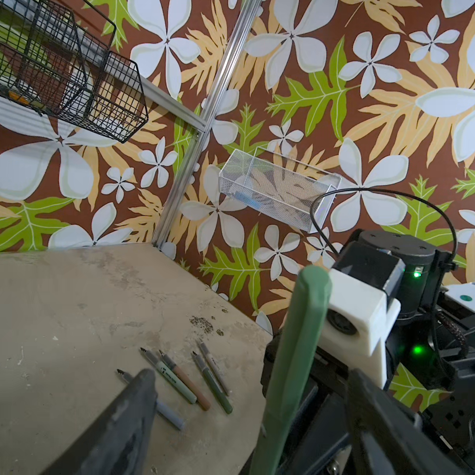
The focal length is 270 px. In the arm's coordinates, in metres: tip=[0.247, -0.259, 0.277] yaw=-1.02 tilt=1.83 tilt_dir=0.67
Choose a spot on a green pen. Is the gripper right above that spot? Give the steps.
Green pen: at (203, 368)
Where the gripper would land: (248, 388)
Offset right in the picture ≈ 0.031 m, after correcting for the viewing angle (in raw pixels, the point is left of the landing spot)
Offset up in the picture ≈ 0.339 m
Picture right, in the arm's axes = (cos(yaw), sin(yaw)) = (cos(-1.02), sin(-1.02)) = (0.523, -0.852)
Picture up, in the arm's axes = (-sin(yaw), cos(yaw)) = (0.852, 0.523)
Move = offset right × picture right + offset up × picture up = 0.031 × (0.523, -0.852) + 0.339 × (0.852, 0.523) = (0.305, 0.151) m
Goal = tip + move = (0.247, -0.259) + (0.305, 0.151) = (0.552, -0.108) m
Length of the move = √(0.305² + 0.151²) = 0.340 m
Lined up (within 0.02 m)? 0.340 ≥ 0.02, so no
